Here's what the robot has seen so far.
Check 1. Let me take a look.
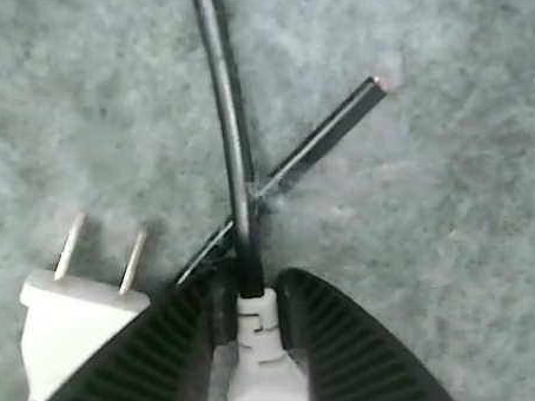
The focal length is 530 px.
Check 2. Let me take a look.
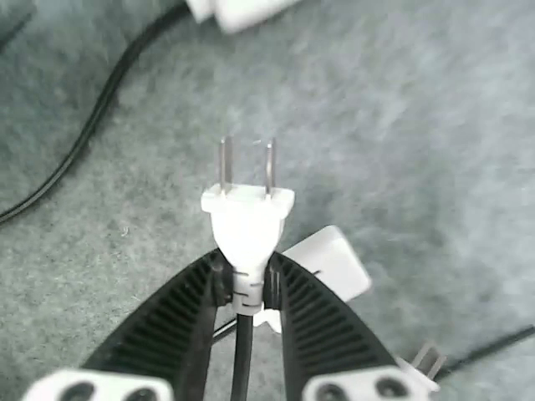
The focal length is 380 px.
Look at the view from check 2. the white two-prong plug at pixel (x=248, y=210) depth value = 11 cm.
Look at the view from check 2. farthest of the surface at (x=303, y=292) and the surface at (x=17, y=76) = The surface at (x=17, y=76).
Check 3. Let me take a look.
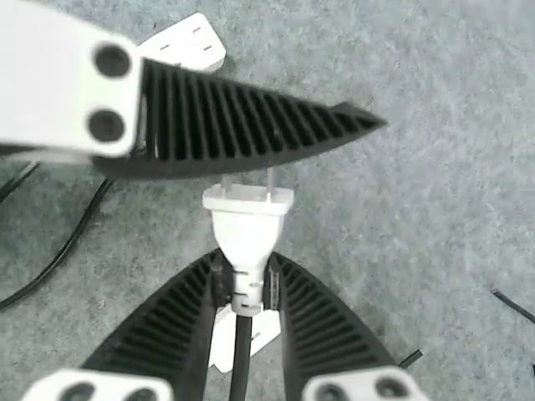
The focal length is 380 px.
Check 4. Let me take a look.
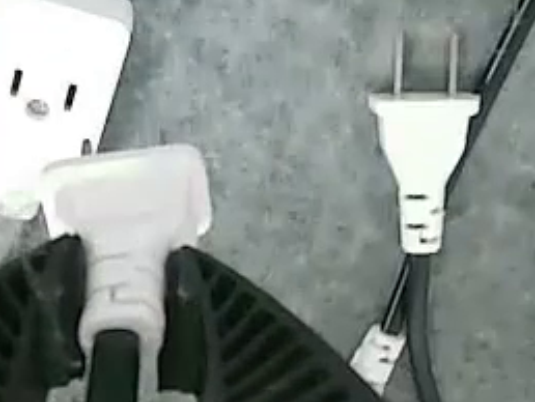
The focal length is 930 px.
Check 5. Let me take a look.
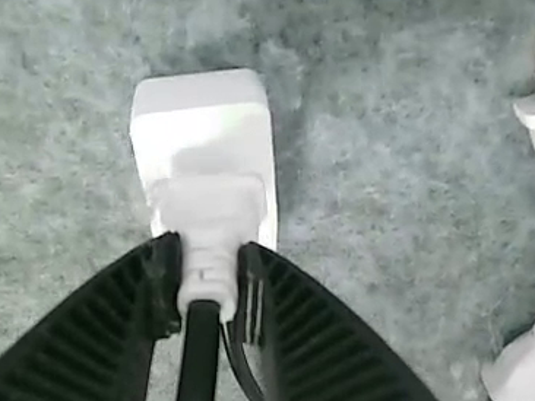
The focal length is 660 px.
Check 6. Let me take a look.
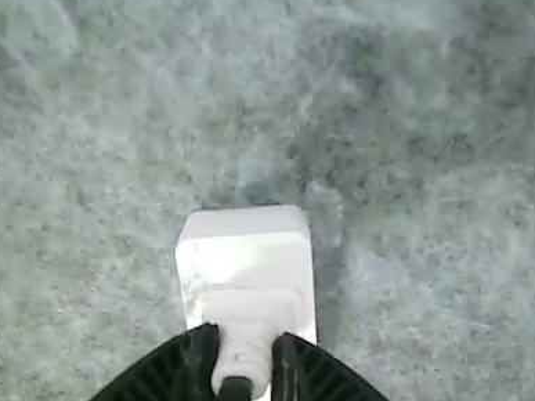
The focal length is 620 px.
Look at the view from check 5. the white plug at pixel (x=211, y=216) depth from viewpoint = 14 cm.
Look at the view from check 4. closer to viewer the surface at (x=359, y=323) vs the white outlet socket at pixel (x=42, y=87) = The white outlet socket at pixel (x=42, y=87).
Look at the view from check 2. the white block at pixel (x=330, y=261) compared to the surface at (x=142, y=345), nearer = The surface at (x=142, y=345).
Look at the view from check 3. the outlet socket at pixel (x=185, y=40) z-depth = 23 cm.
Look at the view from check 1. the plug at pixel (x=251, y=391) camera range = 12 cm.
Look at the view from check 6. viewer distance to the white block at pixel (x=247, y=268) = 14 cm.
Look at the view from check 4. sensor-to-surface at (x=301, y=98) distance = 23 cm.
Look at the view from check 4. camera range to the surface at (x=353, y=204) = 24 cm.
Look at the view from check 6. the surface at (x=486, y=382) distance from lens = 16 cm.
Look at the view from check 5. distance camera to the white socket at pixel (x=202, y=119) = 14 cm.
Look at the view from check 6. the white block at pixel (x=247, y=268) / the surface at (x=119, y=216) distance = 3 cm.
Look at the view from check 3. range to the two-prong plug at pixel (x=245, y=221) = 11 cm.
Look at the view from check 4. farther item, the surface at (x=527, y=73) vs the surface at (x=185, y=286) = The surface at (x=527, y=73).
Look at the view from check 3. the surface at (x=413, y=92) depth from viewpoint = 28 cm.
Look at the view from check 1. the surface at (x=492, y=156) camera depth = 13 cm.
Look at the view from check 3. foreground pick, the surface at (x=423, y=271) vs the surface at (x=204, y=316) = The surface at (x=204, y=316).
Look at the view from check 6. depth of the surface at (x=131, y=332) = 16 cm.
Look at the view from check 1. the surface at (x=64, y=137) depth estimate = 11 cm.
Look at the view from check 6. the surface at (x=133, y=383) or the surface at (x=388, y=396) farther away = The surface at (x=388, y=396).
